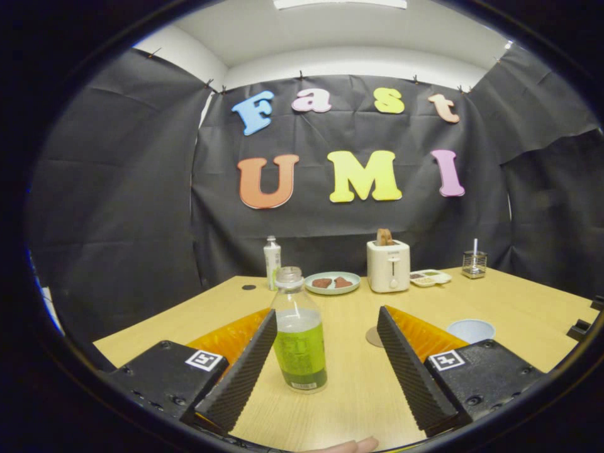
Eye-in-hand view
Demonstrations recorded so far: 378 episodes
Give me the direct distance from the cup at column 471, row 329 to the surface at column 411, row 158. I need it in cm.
99.6 cm
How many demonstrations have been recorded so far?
378 episodes
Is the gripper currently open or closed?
The gripper is open.
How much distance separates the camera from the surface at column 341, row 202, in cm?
94.8 cm
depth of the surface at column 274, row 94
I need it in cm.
104.3 cm
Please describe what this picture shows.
A two-jawed gripper is positioned over a wooden table holding a bottle with a green label, a toaster, a plate of food and other items, with colourful letters on a black backdrop behind it.
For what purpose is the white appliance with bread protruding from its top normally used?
It is normally used for toasting bread.
